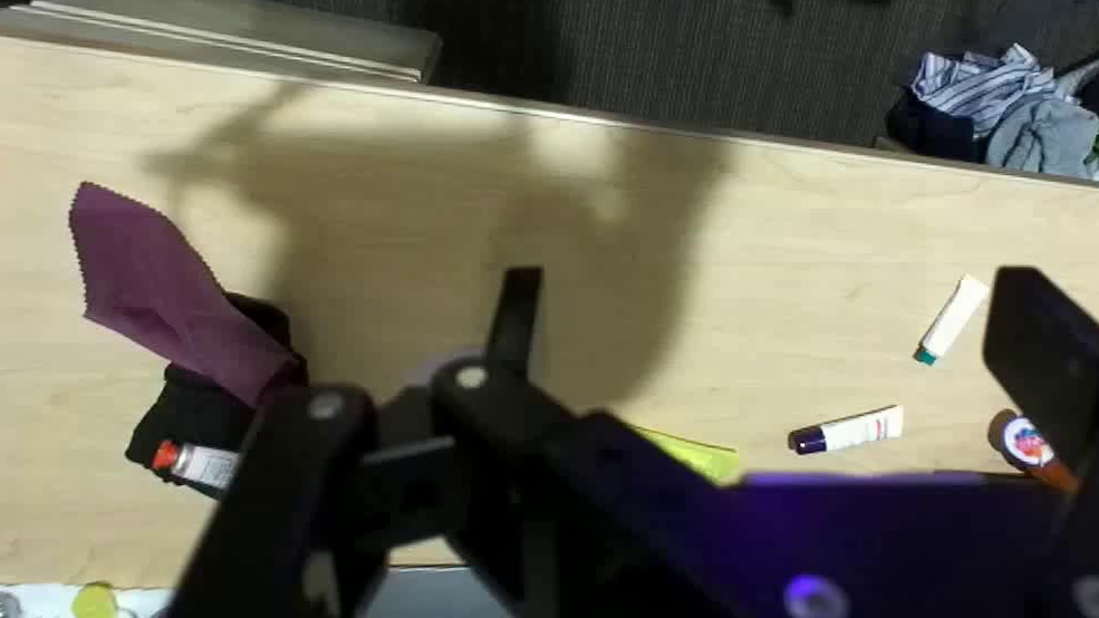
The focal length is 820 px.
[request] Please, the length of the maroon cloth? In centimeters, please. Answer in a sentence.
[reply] The longest side of the maroon cloth is approximately 15.5 centimetres.
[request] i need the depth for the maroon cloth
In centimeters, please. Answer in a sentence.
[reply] In this image, the depth of the maroon cloth is roughly 46.8 centimetres.
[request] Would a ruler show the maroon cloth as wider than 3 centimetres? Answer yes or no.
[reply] yes
